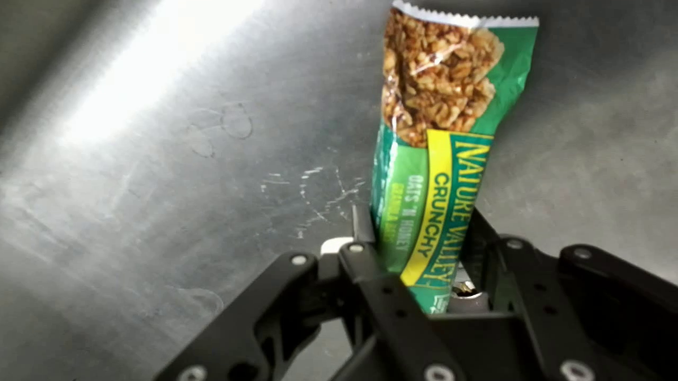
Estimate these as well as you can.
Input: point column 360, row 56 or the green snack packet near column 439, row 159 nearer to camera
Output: the green snack packet near column 439, row 159
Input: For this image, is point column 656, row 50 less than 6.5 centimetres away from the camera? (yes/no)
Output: no
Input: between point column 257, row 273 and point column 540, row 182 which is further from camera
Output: point column 257, row 273
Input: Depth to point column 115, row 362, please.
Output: 23.6 centimetres
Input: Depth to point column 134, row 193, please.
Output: 20.9 centimetres
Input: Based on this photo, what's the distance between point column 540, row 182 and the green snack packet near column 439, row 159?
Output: 7.5 centimetres
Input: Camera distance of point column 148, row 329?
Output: 25.0 centimetres
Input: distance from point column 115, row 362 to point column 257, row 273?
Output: 10.4 centimetres
